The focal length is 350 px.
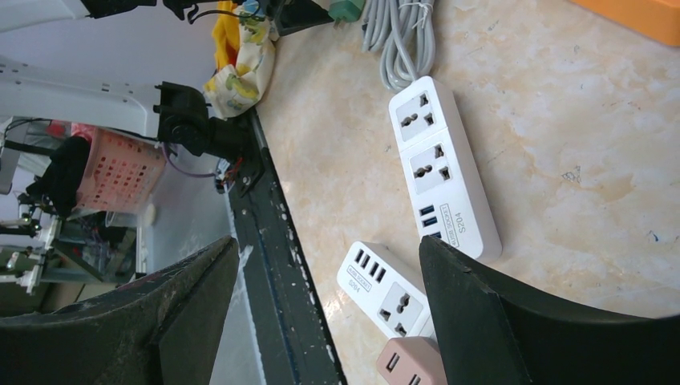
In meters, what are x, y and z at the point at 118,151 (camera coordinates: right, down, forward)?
(-0.543, -0.107, 0.841)

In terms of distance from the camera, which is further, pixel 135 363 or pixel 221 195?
pixel 221 195

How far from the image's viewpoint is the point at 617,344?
0.157ft

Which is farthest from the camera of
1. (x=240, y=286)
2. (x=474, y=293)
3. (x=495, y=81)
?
(x=240, y=286)

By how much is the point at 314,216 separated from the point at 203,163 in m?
0.410

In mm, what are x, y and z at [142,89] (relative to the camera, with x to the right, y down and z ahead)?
(-278, -148, 484)

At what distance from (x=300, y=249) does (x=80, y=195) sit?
29.04 inches

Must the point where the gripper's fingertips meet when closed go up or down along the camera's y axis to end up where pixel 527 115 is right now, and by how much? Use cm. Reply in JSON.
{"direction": "up", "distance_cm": 8.2}

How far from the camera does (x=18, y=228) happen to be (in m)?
2.531

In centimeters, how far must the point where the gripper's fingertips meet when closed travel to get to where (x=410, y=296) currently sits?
14.7

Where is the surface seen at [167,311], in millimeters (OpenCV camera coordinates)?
(-44, 29, 87)

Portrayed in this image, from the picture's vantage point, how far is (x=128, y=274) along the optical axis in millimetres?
3549

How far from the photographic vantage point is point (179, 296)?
9.3 cm

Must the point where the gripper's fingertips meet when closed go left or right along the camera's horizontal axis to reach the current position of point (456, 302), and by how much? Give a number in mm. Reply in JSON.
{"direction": "right", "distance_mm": 39}

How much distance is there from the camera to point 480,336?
8.8 cm

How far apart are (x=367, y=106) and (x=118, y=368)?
0.369m

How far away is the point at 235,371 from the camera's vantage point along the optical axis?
0.470 metres

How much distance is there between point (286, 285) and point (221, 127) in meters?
0.282

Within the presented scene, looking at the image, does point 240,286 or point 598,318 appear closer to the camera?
point 598,318

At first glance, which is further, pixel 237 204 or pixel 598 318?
pixel 237 204

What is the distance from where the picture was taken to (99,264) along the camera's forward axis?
132.73 inches

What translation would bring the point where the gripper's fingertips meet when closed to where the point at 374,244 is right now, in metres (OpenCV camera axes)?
(0.037, 0.026, 0.181)

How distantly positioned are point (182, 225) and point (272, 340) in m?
0.416

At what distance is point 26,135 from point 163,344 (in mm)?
1020

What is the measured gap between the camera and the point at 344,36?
0.466 metres

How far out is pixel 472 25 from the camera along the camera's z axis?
0.320m

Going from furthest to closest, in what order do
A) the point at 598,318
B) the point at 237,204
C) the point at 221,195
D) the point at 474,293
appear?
the point at 221,195 > the point at 237,204 > the point at 474,293 > the point at 598,318
